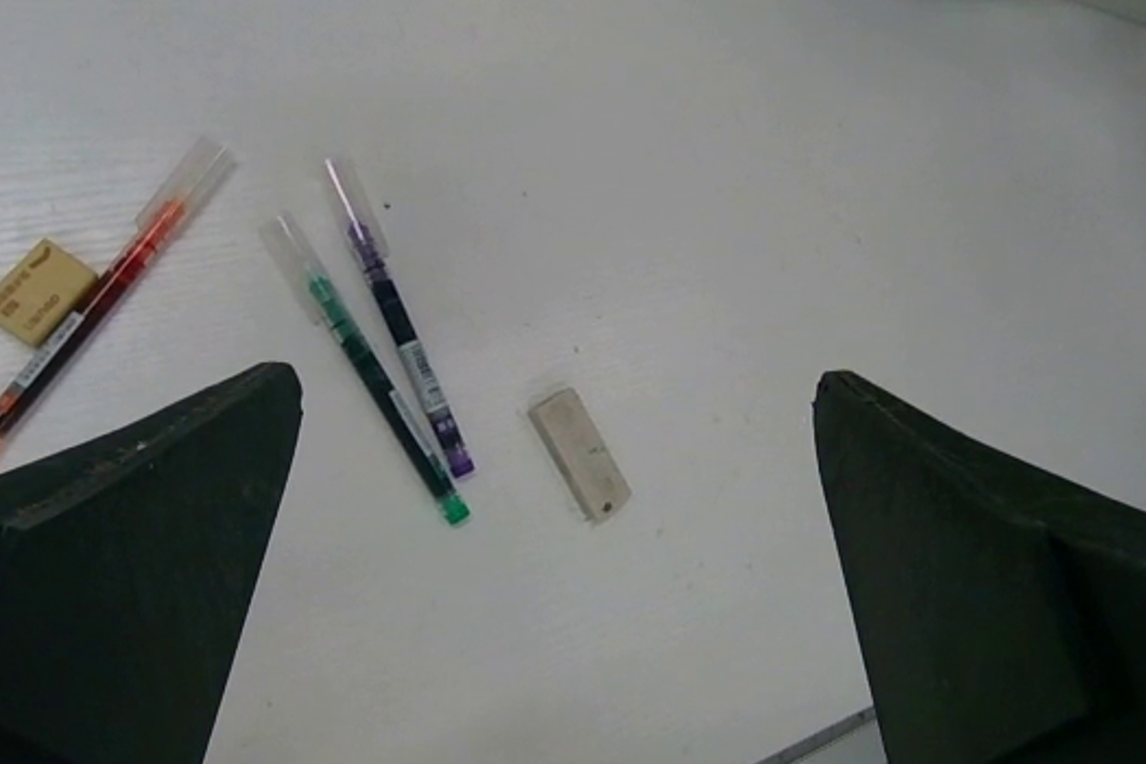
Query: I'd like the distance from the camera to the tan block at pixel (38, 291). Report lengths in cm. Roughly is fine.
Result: approximately 29 centimetres
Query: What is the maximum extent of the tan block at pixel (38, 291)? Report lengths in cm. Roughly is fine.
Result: approximately 3 centimetres
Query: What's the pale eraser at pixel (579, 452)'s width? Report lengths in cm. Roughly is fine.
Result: approximately 2 centimetres
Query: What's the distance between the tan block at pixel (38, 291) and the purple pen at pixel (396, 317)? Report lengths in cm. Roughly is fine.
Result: approximately 13 centimetres
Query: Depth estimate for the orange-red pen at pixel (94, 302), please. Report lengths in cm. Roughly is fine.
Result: approximately 30 centimetres
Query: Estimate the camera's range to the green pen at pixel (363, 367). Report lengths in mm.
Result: approximately 336 millimetres
